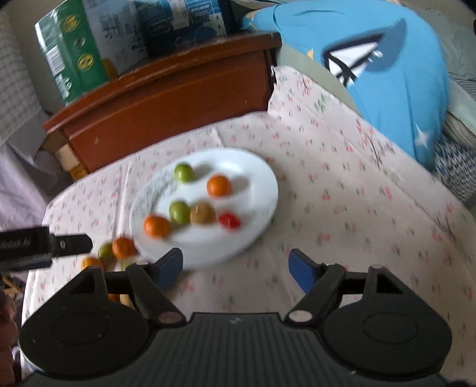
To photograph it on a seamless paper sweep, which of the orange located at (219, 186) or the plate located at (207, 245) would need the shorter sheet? The orange
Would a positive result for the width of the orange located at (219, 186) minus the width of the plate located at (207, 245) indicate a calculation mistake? Yes
